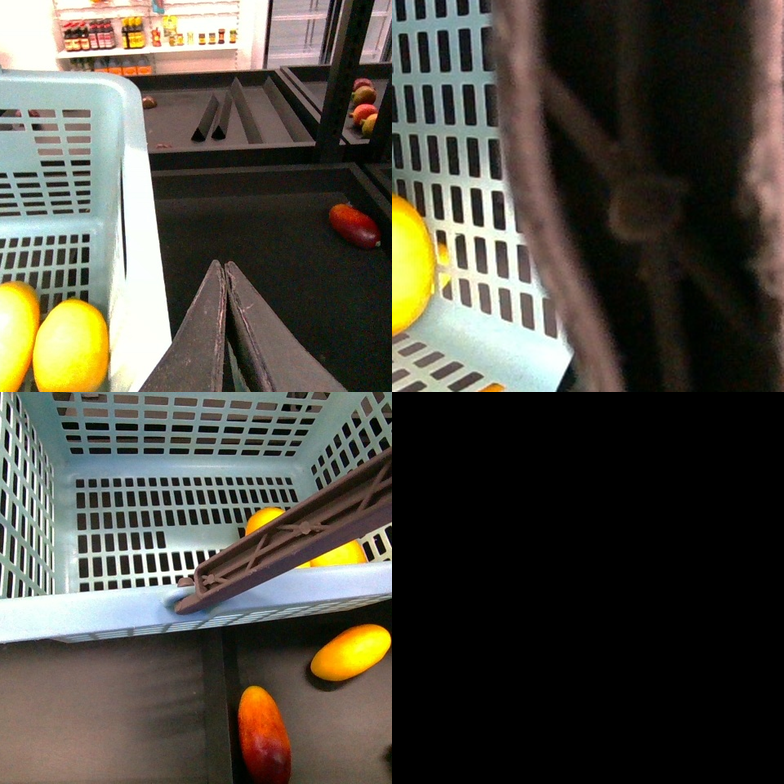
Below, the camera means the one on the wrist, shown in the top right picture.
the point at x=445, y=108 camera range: 30.5 centimetres.
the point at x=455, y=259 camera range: 32.8 centimetres.
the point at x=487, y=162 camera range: 29.8 centimetres.
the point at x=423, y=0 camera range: 29.6 centimetres.
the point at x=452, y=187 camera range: 31.6 centimetres.
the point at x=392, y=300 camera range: 30.3 centimetres.
